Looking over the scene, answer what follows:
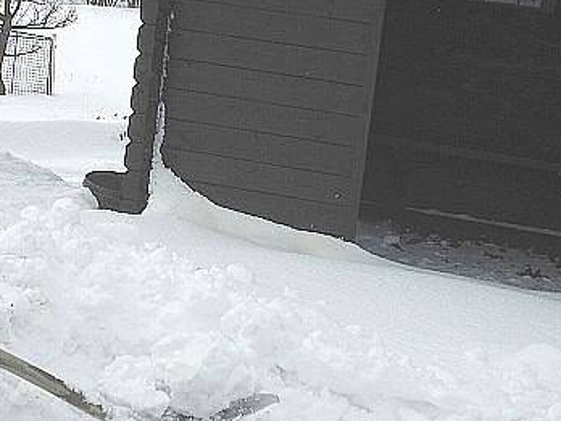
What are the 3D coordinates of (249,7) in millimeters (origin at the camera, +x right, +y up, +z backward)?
(-185, 1171, -6872)

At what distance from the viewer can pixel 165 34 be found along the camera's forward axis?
696 cm

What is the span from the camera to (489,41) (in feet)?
32.9

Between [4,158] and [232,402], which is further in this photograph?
[4,158]

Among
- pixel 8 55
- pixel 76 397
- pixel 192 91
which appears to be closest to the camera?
pixel 76 397

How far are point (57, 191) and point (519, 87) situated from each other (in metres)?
4.88

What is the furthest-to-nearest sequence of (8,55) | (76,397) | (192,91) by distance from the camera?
(8,55) → (192,91) → (76,397)

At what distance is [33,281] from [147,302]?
0.45 metres

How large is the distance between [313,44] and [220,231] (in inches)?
46.9

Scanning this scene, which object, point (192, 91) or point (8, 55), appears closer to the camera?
point (192, 91)

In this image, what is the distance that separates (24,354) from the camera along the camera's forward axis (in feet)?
13.7

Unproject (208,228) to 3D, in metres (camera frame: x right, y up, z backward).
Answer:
(-0.41, -0.10, -6.72)

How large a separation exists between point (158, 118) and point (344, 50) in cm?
116

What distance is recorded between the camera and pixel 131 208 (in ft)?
22.5

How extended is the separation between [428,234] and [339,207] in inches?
86.1

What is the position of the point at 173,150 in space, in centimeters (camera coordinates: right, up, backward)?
(-64, 36, -704)

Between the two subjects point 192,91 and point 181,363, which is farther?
point 192,91

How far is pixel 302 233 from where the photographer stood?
684cm

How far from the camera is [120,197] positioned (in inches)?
277

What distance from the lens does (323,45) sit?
22.4 ft

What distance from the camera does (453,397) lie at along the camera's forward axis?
409cm

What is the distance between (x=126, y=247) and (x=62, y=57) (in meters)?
32.5

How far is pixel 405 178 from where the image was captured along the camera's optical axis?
33.0ft
